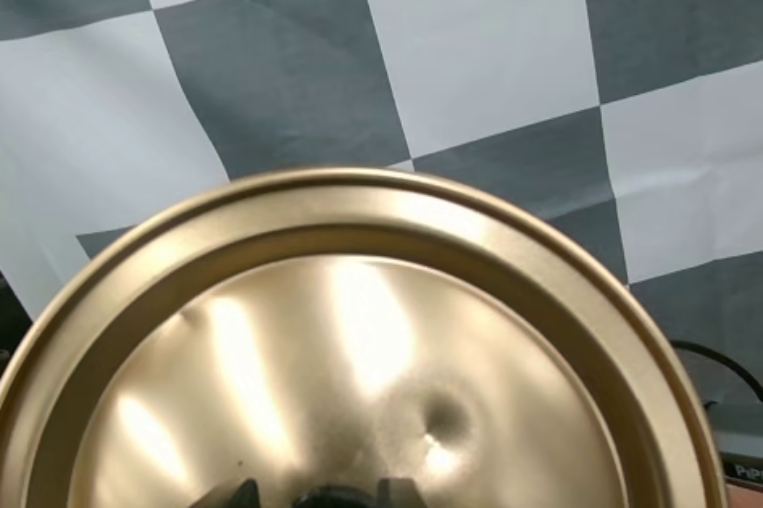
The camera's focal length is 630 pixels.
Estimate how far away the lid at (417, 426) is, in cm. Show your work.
Actual size ≈ 16.8 cm
Edge pixels: (7, 372), (716, 466)
Size in pixels = √((716 - 7)² + (466 - 372)²) = 715 px
Distance = focal length · actual size / size in pixels = 630 · 16.8 / 715 = 14.8 cm
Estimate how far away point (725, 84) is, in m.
0.489
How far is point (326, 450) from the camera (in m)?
0.153
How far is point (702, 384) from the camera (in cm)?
59.6
